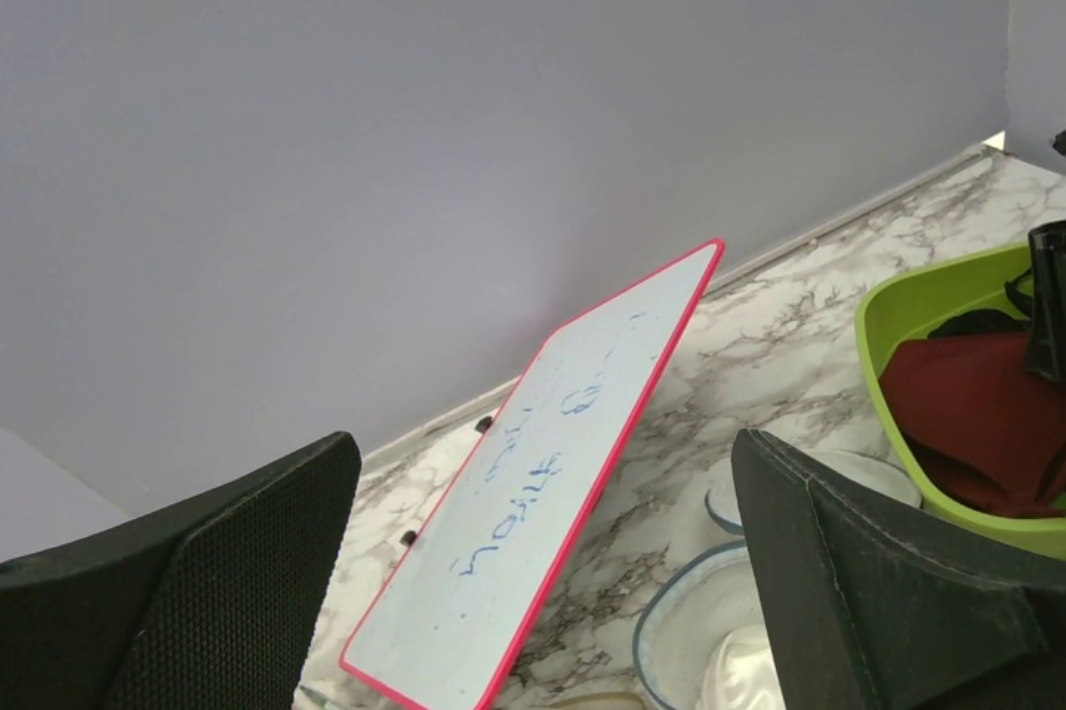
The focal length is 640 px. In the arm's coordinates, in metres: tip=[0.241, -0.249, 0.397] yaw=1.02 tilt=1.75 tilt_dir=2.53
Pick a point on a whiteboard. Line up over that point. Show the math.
Whiteboard: pixel (441, 632)
Where the gripper would land: below the image
Error right in the image ~ -0.183 m
Error up in the image ~ 0.116 m
Image right, in the arm's axes = (cos(yaw), sin(yaw)) = (cos(1.02), sin(1.02)) = (0.523, 0.852)
Image up, in the arm's axes = (-sin(yaw), cos(yaw)) = (-0.852, 0.523)
Move = error right * image right + error up * image up = -0.183 * (0.523, 0.852) + 0.116 * (-0.852, 0.523) = (-0.195, -0.095) m
Goal = tip + move = (0.241, -0.249) + (-0.195, -0.095) = (0.046, -0.344) m
Distance to move = sqrt((-0.195)**2 + (-0.095)**2) = 0.217 m
Lined up to begin with (within 0.02 m)? 0.217 >= 0.02, so no
